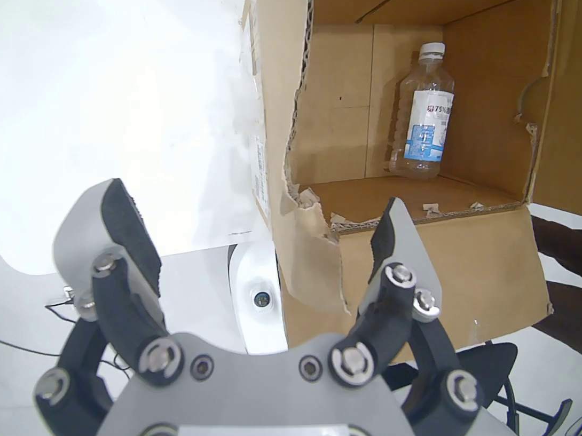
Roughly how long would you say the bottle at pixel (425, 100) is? 18.2 centimeters.
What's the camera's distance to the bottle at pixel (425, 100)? 32.3 centimeters or so.
